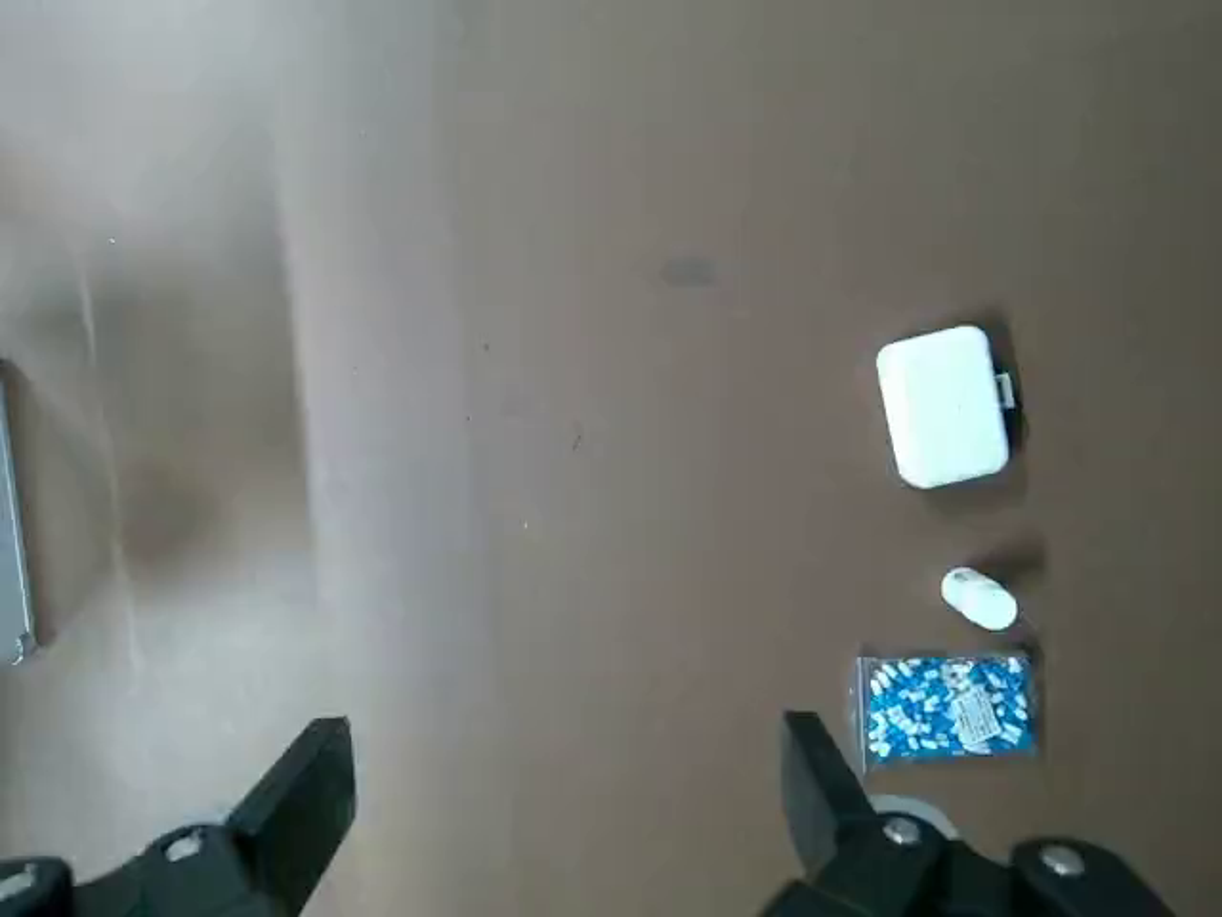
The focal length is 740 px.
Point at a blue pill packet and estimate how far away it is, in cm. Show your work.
Location: (927, 707)
Opposite edges: (858, 713), (1033, 706)
Apparent size = sqrt((1033 - 858)**2 + (713 - 706)**2) = 175 px
Actual size ~ 13.5 cm
Distance = focal length * actual size / apparent size = 740 * 13.5 / 175 = 57.1 cm
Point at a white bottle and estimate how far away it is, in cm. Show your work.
Location: (978, 597)
Opposite edges: (948, 575), (1012, 623)
Apparent size = sqrt((1012 - 948)**2 + (623 - 575)**2) = 80 px
Actual size ~ 5.9 cm
Distance = focal length * actual size / apparent size = 740 * 5.9 / 80 = 54.6 cm
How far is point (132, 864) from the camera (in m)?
0.09
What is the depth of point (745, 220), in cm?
54.7
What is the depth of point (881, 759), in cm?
57.8
